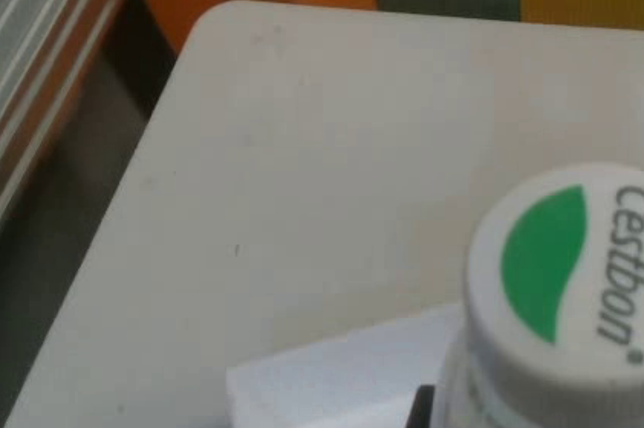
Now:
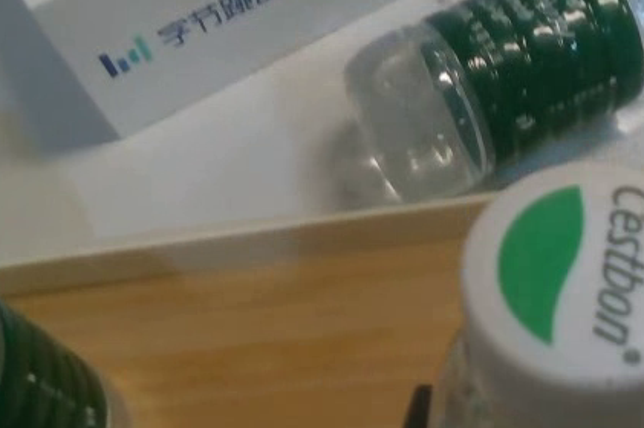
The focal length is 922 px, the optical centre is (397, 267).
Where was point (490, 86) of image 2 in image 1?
out of view
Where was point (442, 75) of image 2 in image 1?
out of view
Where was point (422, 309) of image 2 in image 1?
out of view
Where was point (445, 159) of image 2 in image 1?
out of view
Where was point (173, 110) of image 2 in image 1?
out of view
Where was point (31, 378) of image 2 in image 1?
out of view
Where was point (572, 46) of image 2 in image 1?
out of view
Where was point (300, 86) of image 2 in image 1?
out of view
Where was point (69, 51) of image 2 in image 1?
out of view
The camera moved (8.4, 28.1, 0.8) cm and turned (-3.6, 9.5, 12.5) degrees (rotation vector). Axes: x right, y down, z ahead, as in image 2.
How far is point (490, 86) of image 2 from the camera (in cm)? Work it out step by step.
Same point in image 1: out of view, so can't triangulate
Depth ≈ 31.1 cm
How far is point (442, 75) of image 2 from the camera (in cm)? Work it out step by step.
Same point in image 1: out of view, so can't triangulate
Depth ≈ 31.1 cm
